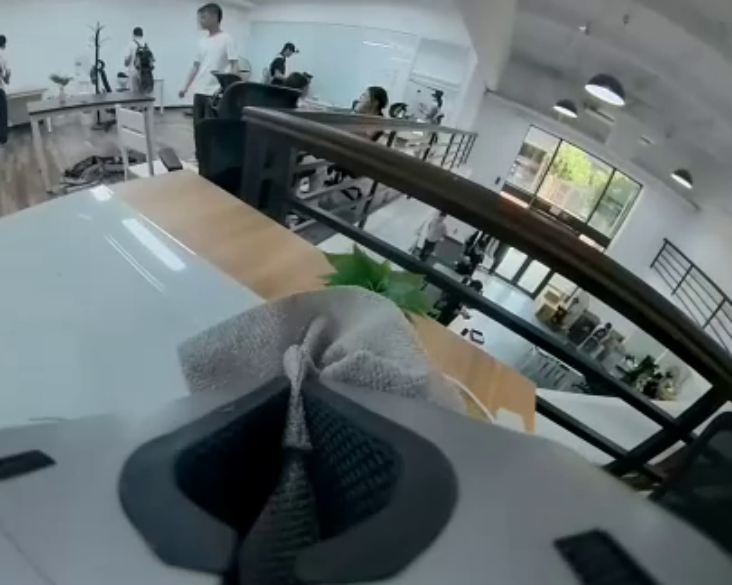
lens-to-spot at (407, 163) distance:
25.1 inches
lens-to-spot at (239, 150) distance:
36.5 inches
lens-to-spot at (505, 371) distance:
23.0 inches
